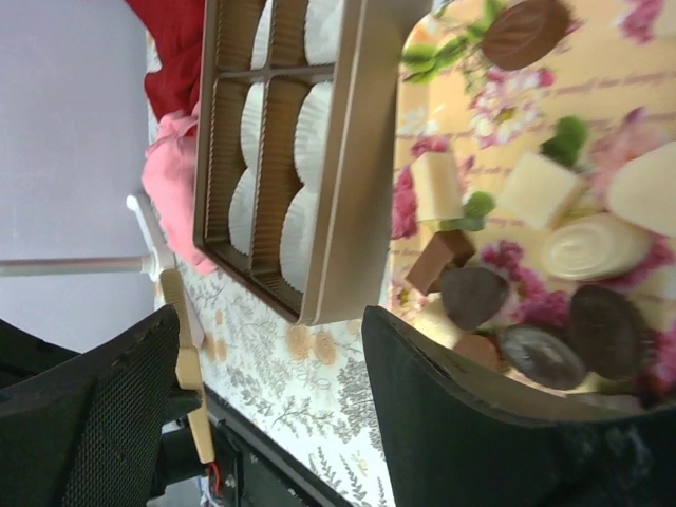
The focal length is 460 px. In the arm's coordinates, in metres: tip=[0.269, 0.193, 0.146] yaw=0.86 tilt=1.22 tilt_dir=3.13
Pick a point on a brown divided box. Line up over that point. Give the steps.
Brown divided box: at (346, 268)
Going straight down, the gripper lands at: (508, 287)
Error right in the image ≈ -0.101 m
Error up in the image ≈ 0.002 m
Image right, in the arm's axes = (cos(yaw), sin(yaw)) = (cos(0.86), sin(0.86)) = (0.652, 0.758)
Image up, in the arm's axes = (-sin(yaw), cos(yaw)) = (-0.758, 0.652)
Move = error right * image right + error up * image up = -0.101 * (0.652, 0.758) + 0.002 * (-0.758, 0.652) = (-0.067, -0.075) m
New position = tip + move = (0.269, 0.193) + (-0.067, -0.075) = (0.202, 0.118) m
Length of the move = sqrt((-0.067)^2 + (-0.075)^2) = 0.101 m
Lined up to begin with (within 0.02 m)? 0.101 >= 0.02, so no
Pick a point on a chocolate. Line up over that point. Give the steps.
Chocolate: at (473, 285)
Going straight down, the gripper lands at: (508, 287)
Error right in the image ≈ -0.016 m
Error up in the image ≈ 0.000 m
Image right, in the arm's axes = (cos(yaw), sin(yaw)) = (cos(0.86), sin(0.86)) = (0.652, 0.758)
Image up, in the arm's axes = (-sin(yaw), cos(yaw)) = (-0.758, 0.652)
Move = error right * image right + error up * image up = -0.016 * (0.652, 0.758) + 0.000 * (-0.758, 0.652) = (-0.010, -0.012) m
New position = tip + move = (0.269, 0.193) + (-0.010, -0.012) = (0.259, 0.181) m
Length of the move = sqrt((-0.010)^2 + (-0.012)^2) = 0.016 m
Lined up to begin with (within 0.02 m)? 0.016 < 0.02, so yes
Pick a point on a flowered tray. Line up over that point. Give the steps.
Flowered tray: at (626, 79)
Going straight down, the gripper lands at: (508, 287)
Error right in the image ≈ 0.038 m
Error up in the image ≈ 0.084 m
Image right, in the arm's axes = (cos(yaw), sin(yaw)) = (cos(0.86), sin(0.86)) = (0.652, 0.758)
Image up, in the arm's axes = (-sin(yaw), cos(yaw)) = (-0.758, 0.652)
Move = error right * image right + error up * image up = 0.038 * (0.652, 0.758) + 0.084 * (-0.758, 0.652) = (-0.039, 0.084) m
New position = tip + move = (0.269, 0.193) + (-0.039, 0.084) = (0.230, 0.277) m
Length of the move = sqrt((-0.039)^2 + 0.084^2) = 0.093 m
Lined up to begin with (within 0.02 m)? 0.093 >= 0.02, so no
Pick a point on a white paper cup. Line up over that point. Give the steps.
White paper cup: at (312, 127)
Going straight down, the gripper lands at: (508, 287)
Error right in the image ≈ -0.165 m
Error up in the image ≈ 0.103 m
Image right, in the arm's axes = (cos(yaw), sin(yaw)) = (cos(0.86), sin(0.86)) = (0.652, 0.758)
Image up, in the arm's axes = (-sin(yaw), cos(yaw)) = (-0.758, 0.652)
Move = error right * image right + error up * image up = -0.165 * (0.652, 0.758) + 0.103 * (-0.758, 0.652) = (-0.186, -0.058) m
New position = tip + move = (0.269, 0.193) + (-0.186, -0.058) = (0.083, 0.135) m
Length of the move = sqrt((-0.186)^2 + (-0.058)^2) = 0.195 m
Lined up to begin with (within 0.02 m)? 0.195 >= 0.02, so no
